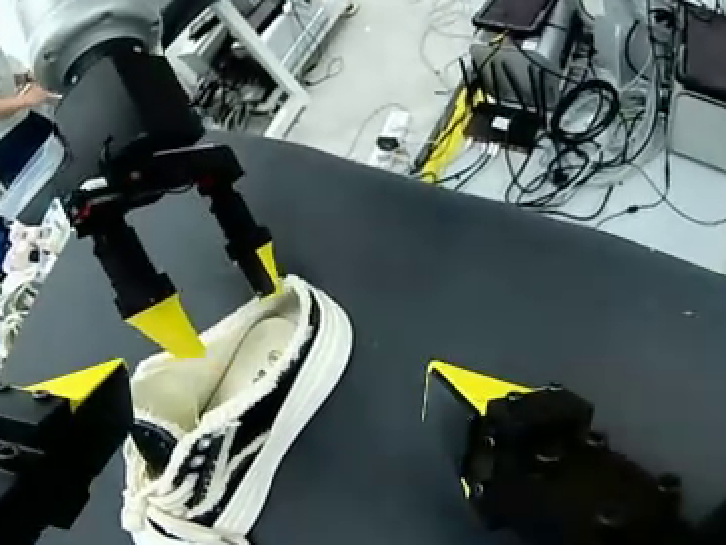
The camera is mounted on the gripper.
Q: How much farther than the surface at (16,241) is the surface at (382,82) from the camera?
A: 39.7 centimetres
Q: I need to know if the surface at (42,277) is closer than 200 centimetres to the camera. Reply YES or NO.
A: YES
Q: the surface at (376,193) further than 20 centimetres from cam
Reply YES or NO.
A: YES
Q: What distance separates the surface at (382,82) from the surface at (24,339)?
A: 146.8 centimetres
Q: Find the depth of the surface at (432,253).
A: 30.2 centimetres
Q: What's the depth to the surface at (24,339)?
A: 57.5 centimetres
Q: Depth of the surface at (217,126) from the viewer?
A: 184.1 centimetres
